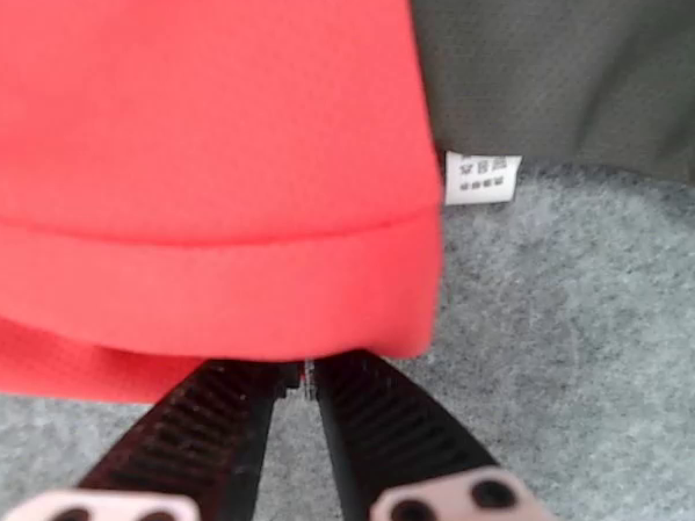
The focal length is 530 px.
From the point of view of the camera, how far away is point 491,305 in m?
0.127

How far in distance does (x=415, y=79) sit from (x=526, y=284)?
55 millimetres

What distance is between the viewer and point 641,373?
14.0 cm

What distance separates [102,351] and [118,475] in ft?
0.130

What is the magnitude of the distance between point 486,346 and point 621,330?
0.034 metres

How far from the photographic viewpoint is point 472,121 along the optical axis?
0.345 feet

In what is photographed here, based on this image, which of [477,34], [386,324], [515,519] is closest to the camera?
[515,519]

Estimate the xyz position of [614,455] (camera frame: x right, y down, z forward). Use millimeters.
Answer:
(75, 55, 151)

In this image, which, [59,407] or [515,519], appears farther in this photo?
[59,407]

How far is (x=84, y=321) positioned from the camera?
0.355 feet

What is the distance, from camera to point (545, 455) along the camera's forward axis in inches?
5.82

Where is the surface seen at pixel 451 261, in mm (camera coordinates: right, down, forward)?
(24, 0, 121)

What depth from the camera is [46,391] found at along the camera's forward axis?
110 mm

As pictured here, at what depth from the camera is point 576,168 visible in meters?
0.116

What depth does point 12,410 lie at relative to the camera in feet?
0.394

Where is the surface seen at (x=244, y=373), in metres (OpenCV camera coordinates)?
(-0.022, 0.024, 0.110)

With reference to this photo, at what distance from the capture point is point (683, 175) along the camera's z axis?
0.341ft

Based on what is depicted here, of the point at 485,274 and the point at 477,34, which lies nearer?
the point at 477,34

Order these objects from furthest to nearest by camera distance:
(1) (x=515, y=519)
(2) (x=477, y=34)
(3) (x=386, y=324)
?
(3) (x=386, y=324) → (2) (x=477, y=34) → (1) (x=515, y=519)

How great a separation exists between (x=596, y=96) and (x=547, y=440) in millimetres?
92

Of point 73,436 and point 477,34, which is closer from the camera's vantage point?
point 477,34

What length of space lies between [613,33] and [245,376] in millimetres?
95
